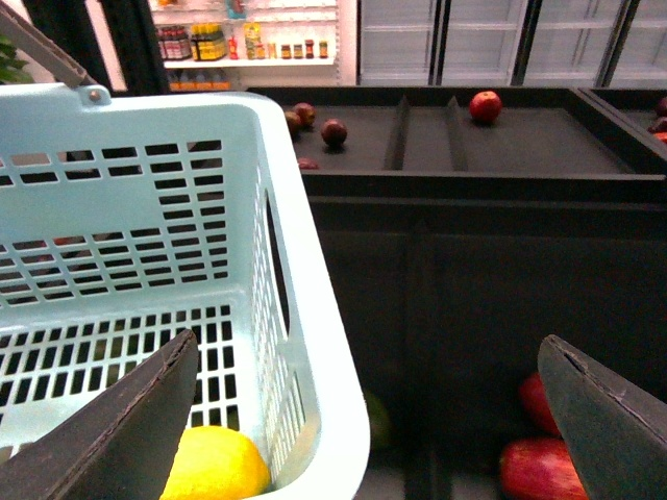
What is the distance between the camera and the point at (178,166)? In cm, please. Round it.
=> 33 cm
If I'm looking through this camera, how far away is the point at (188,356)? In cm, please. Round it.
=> 9 cm
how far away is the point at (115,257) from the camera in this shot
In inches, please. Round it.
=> 14 in
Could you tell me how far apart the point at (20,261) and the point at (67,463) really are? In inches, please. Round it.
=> 13 in
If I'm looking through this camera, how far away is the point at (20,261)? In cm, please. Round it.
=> 33 cm
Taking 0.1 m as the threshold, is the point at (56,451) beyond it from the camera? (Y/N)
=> N
